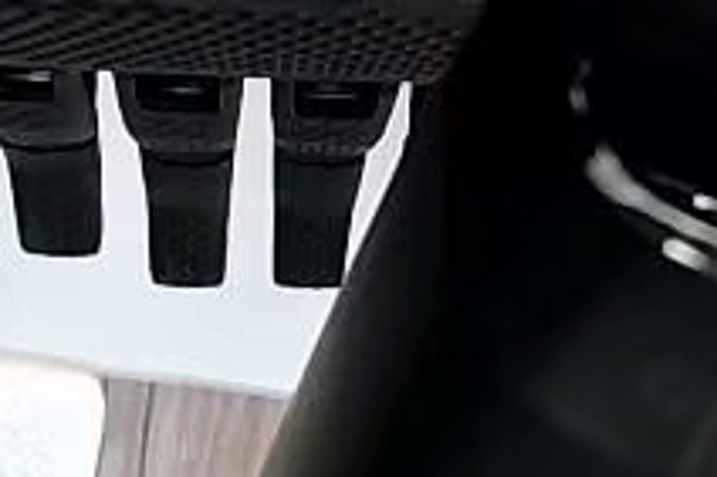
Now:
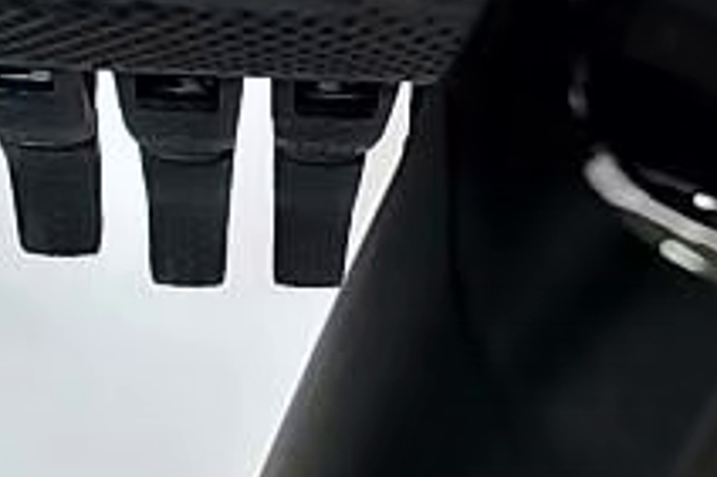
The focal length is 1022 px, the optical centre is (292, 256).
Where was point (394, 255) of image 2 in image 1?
on the gripper
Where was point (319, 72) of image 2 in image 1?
on the gripper
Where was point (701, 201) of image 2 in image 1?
on the gripper
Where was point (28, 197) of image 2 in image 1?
on the gripper
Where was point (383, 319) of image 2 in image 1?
on the gripper
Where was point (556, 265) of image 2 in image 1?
on the gripper
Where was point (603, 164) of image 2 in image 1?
on the gripper
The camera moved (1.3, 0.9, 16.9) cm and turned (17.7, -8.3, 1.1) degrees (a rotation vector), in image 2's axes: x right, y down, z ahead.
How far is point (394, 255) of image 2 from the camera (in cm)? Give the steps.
In image 1: it moves with the camera, so can't triangulate
Depth by eye ≈ 6.7 cm
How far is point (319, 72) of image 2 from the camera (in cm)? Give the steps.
In image 1: it moves with the camera, so can't triangulate
Depth by eye ≈ 8.8 cm
